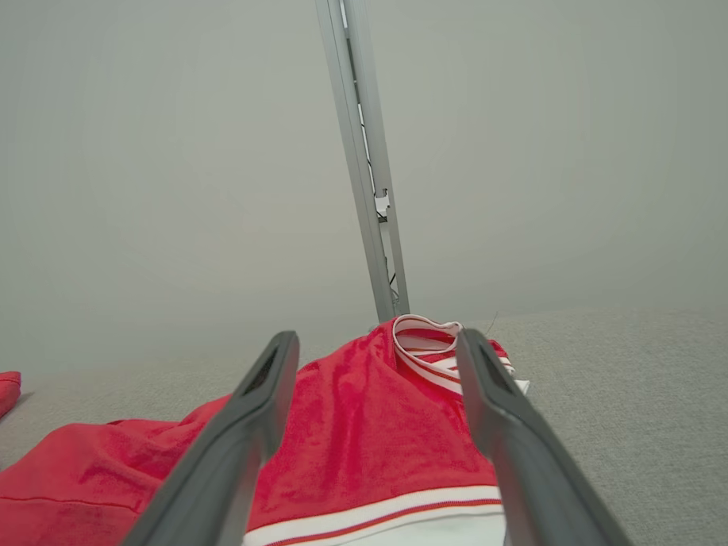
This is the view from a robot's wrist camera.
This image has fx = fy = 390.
The camera sees pixel (411, 451) at a depth of twenty-four centimetres.
The scene depth at pixel (16, 397) is forty-seven centimetres.
Pixel (183, 13) is at a depth of sixty centimetres.
From where the picture was taken, pixel (683, 537) is about nineteen centimetres away.
Measured point to point, pixel (183, 13) and pixel (411, 451) are sixty-nine centimetres apart.
As the crow flies, pixel (16, 397) to pixel (198, 12) is fifty-nine centimetres.
The estimated depth of pixel (198, 12) from the camera is sixty centimetres.
The distance between the lens and pixel (689, 225) is sixty-three centimetres.
